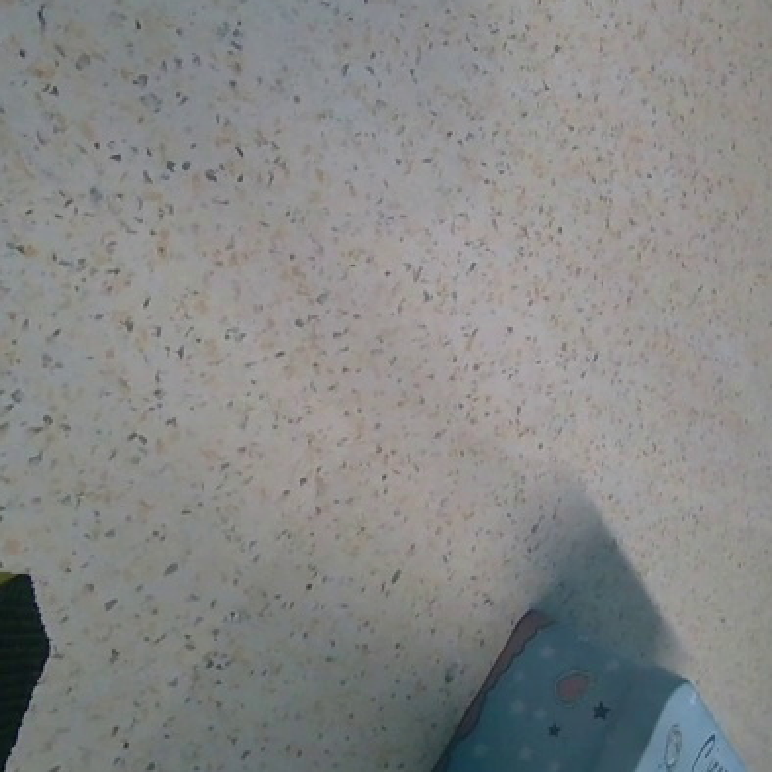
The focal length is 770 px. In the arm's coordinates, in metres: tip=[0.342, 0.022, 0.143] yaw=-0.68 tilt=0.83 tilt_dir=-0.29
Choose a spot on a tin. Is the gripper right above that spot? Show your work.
Tin: at (586, 737)
Going straight down, the gripper lands at: (29, 404)
Error right in the picture ≈ 0.176 m
Error up in the picture ≈ -0.160 m
Picture right, in the arm's axes = (cos(yaw), sin(yaw)) = (cos(-0.68), sin(-0.68)) = (0.778, -0.629)
Picture up, in the arm's axes = (-sin(yaw), cos(yaw)) = (0.629, 0.778)
Move = error right * picture right + error up * picture up = 0.176 * (0.778, -0.629) + (-0.160) * (0.629, 0.778) = (0.036, -0.235) m
New position = tip + move = (0.342, 0.022) + (0.036, -0.235) = (0.378, -0.213) m
Distance to move = sqrt(0.036^2 + (-0.235)^2) = 0.238 m
Lined up (within 0.02 m)? 0.238 >= 0.02, so no
